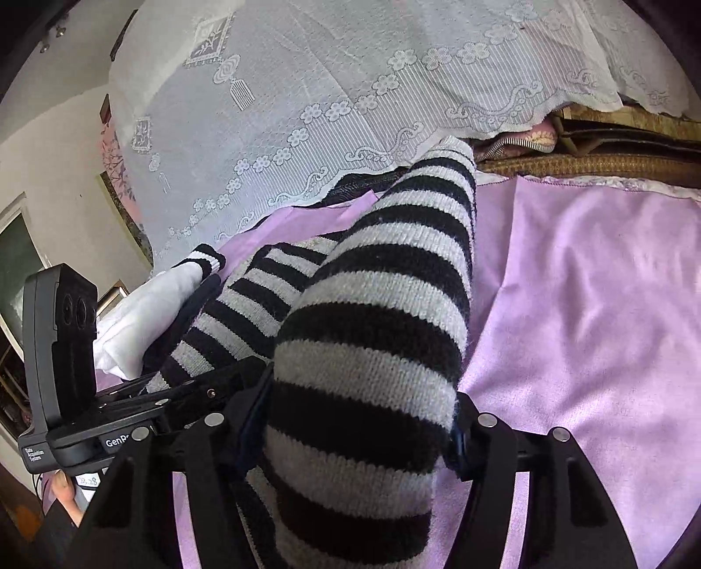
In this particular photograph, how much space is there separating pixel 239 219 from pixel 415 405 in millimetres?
718

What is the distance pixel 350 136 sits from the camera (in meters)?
0.463

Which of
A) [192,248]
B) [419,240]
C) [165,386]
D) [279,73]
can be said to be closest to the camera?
[419,240]

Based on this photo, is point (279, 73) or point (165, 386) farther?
point (279, 73)

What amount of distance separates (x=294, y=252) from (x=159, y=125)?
2.710 ft

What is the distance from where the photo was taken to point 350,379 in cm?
7.2

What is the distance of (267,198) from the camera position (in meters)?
0.610

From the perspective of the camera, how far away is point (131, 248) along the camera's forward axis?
1.284m

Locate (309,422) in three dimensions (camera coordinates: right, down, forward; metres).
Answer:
(-0.013, 0.036, 0.072)

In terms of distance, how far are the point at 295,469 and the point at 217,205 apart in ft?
2.510

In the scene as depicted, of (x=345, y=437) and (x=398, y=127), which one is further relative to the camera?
(x=398, y=127)

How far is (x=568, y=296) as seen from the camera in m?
0.155

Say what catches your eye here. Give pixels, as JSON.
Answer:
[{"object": "tag", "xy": [89, 482]}]

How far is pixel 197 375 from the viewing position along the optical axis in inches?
5.26

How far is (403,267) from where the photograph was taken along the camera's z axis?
86 millimetres

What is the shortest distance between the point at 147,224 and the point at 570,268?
4.031 feet

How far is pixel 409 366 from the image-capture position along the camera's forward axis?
71mm

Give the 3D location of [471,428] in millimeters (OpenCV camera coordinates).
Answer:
(39, 42, 74)
